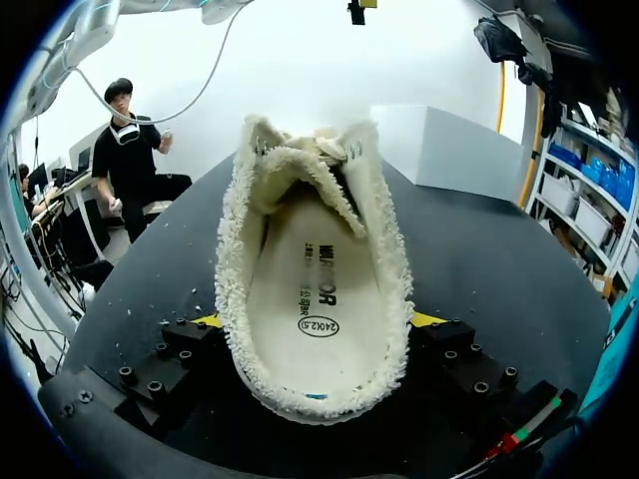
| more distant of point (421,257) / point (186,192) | point (186,192) |
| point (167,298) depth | 11 cm |
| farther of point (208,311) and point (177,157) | point (177,157) |
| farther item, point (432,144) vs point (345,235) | point (432,144) |
